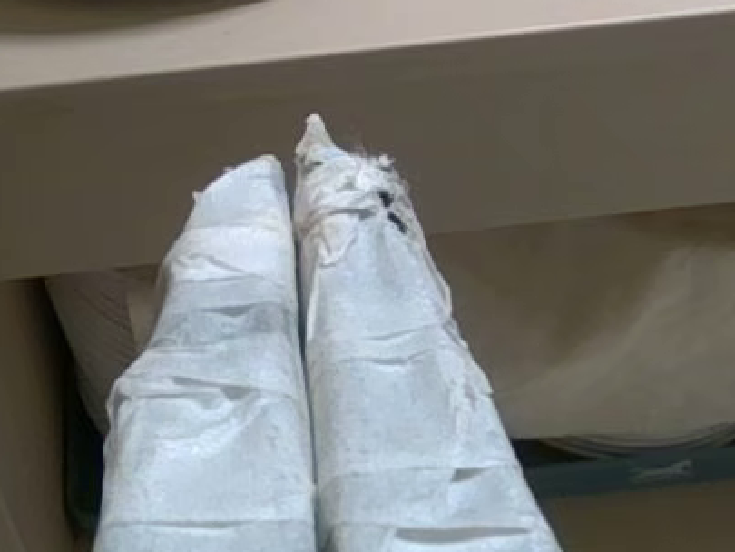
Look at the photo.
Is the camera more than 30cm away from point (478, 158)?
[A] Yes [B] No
[A] Yes
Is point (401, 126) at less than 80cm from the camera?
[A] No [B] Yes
[B] Yes
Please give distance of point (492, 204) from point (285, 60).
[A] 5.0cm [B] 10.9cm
[B] 10.9cm
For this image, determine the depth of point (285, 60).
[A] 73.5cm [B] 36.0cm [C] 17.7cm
[B] 36.0cm
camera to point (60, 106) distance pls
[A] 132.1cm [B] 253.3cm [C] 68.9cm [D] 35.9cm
[D] 35.9cm
